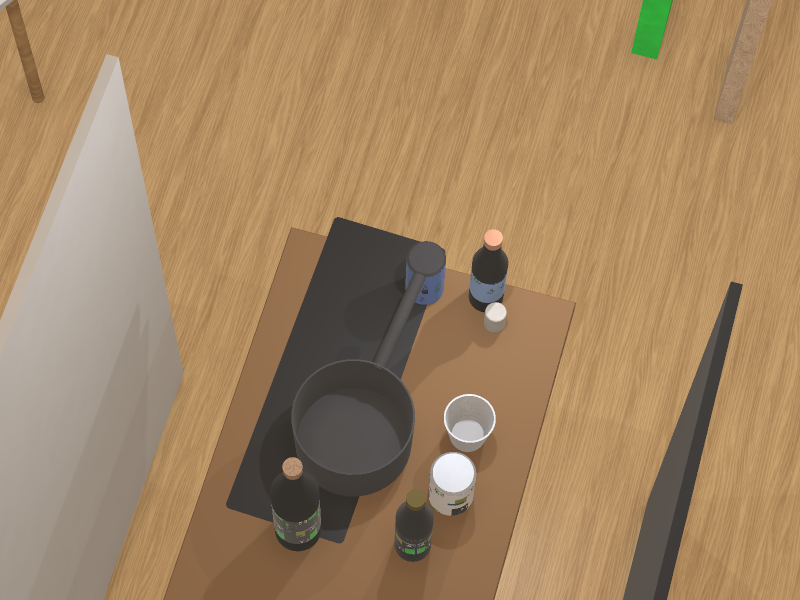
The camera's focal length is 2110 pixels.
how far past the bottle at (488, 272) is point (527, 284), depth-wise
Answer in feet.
3.7 ft
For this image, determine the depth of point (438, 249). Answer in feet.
11.5 ft
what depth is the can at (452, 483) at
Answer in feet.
11.0 ft
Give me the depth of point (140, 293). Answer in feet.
12.8 ft
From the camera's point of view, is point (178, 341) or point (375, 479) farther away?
point (178, 341)
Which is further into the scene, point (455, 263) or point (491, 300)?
point (455, 263)
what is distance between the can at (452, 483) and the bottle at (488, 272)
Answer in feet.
1.2 ft
